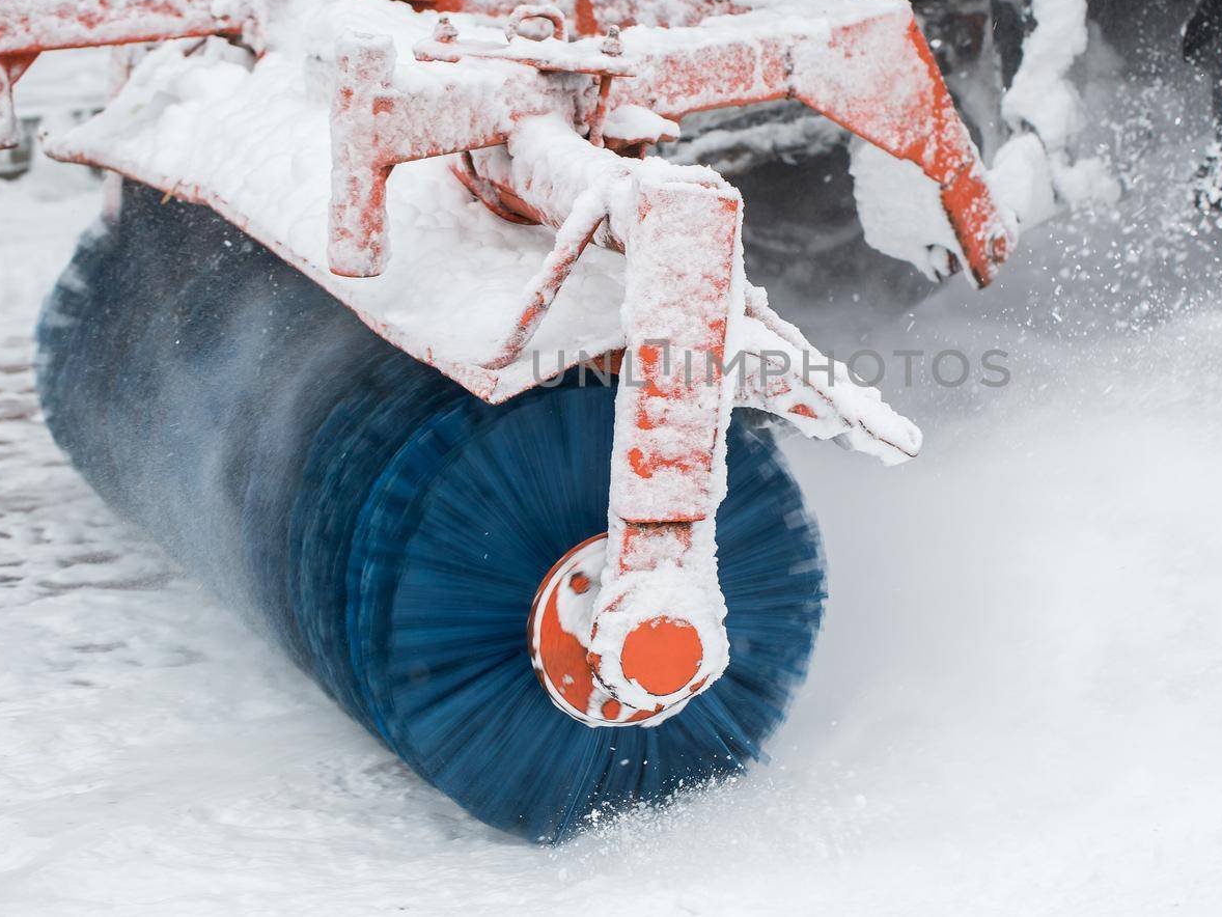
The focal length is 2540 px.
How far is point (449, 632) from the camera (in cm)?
334.0
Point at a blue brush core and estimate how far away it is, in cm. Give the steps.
Location: (403, 516)
Endpoints: (51, 297), (761, 748)
Size in the image = √((761 - 51)² + (748 - 297)²) = 841 px
Physical size ≈ 115.0 cm
Distance from the camera = focal length · physical size / size in the image = 2540 · 115.0 / 841 = 347.3 cm
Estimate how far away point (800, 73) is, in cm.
383.9
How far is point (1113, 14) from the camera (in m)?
4.39
